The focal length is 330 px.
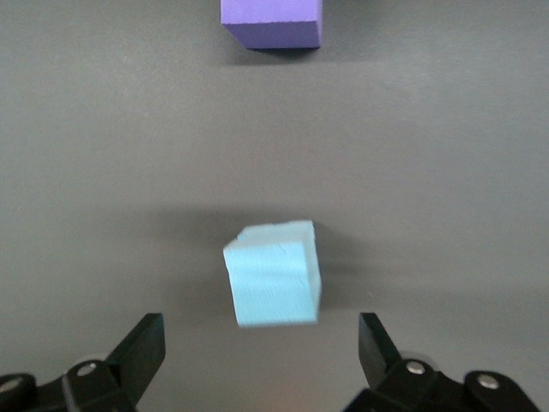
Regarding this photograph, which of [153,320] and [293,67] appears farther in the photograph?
[293,67]

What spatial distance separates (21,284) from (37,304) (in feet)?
0.09

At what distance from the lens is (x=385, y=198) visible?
0.27 meters

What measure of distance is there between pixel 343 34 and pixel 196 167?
16.0cm

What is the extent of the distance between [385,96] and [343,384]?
25.8 cm

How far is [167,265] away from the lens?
0.32 metres

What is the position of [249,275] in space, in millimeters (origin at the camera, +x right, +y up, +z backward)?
(-19, -48, -234)

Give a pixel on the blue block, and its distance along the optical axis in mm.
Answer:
(274,273), 231 mm

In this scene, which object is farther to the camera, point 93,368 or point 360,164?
point 360,164

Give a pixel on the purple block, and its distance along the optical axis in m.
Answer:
(272, 21), 0.206 m

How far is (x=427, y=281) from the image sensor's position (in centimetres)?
27.7

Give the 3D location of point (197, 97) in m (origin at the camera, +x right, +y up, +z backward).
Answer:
(-0.067, 0.093, -0.280)

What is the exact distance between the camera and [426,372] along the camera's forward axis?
102 millimetres

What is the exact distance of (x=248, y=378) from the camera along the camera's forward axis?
12.78 inches

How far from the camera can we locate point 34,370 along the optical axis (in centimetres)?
37.0

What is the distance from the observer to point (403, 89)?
252 mm

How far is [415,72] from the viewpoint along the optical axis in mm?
248

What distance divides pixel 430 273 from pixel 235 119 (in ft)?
0.68

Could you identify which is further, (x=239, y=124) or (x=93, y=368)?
(x=239, y=124)
